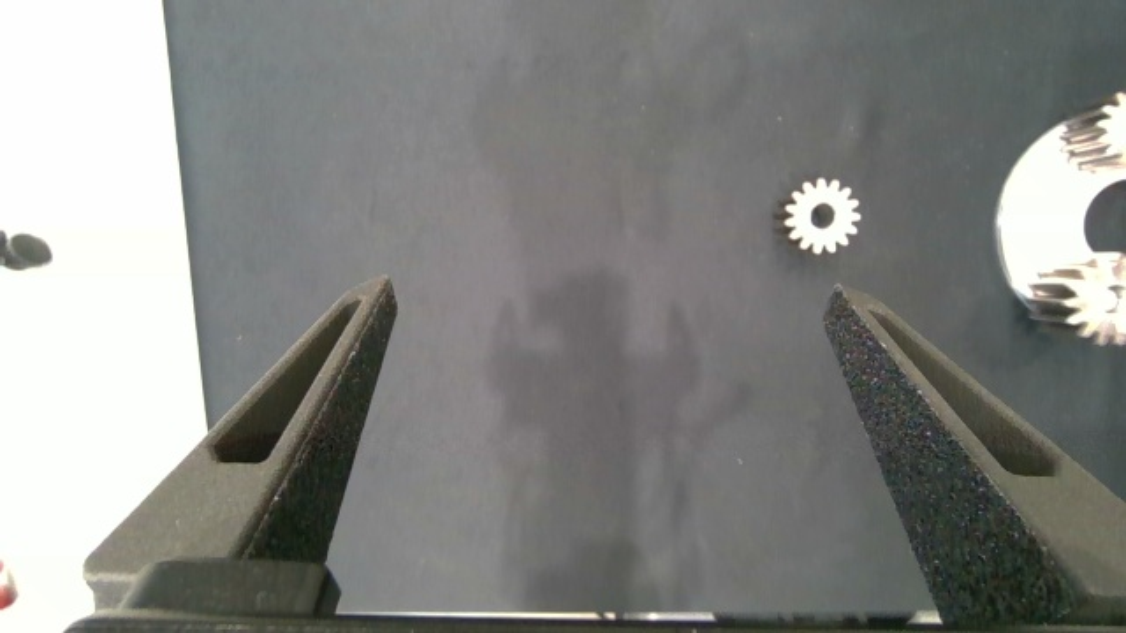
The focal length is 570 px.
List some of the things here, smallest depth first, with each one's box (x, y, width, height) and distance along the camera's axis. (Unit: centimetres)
small white gear: [785, 178, 75, 77], 33.0 cm
small white gear: [1031, 253, 95, 93], 33.9 cm
silver metal ring: [996, 125, 130, 179], 34.2 cm

